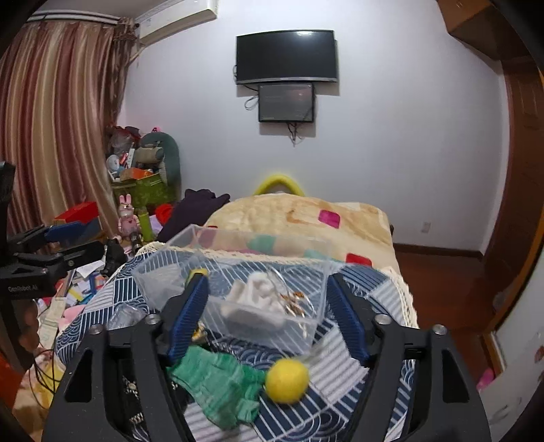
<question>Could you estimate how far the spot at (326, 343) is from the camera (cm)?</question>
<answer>Roughly 22.0 cm.</answer>
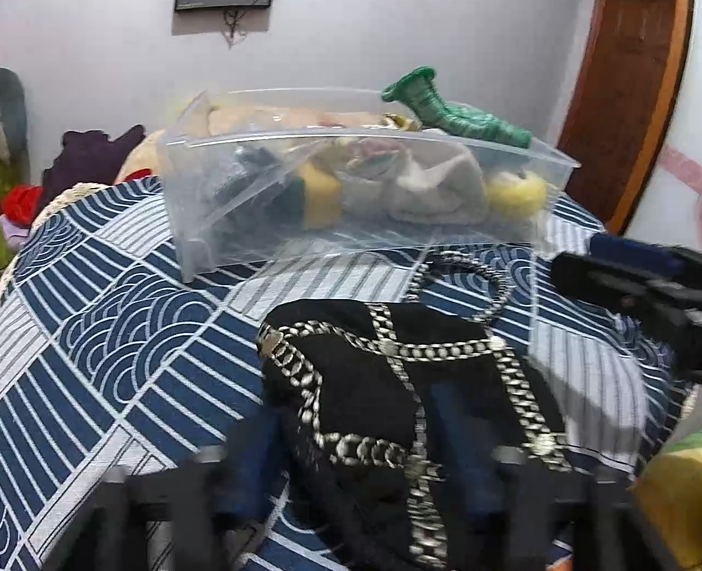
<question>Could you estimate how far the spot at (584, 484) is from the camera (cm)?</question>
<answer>Roughly 5.6 cm.</answer>
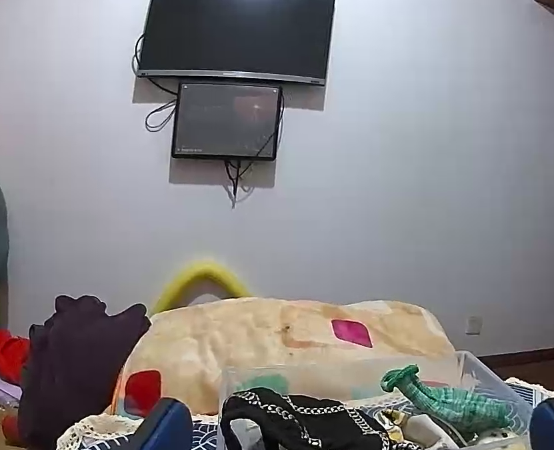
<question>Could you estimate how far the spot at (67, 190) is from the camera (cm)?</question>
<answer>Roughly 153.4 cm.</answer>
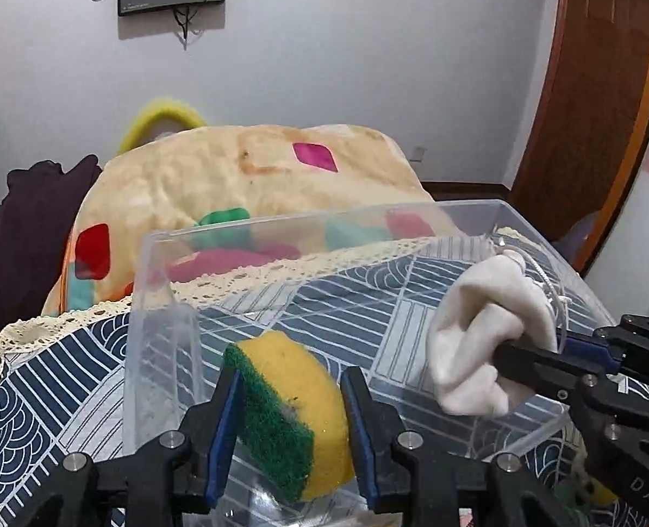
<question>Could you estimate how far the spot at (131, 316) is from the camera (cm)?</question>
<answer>Roughly 12.4 cm.</answer>
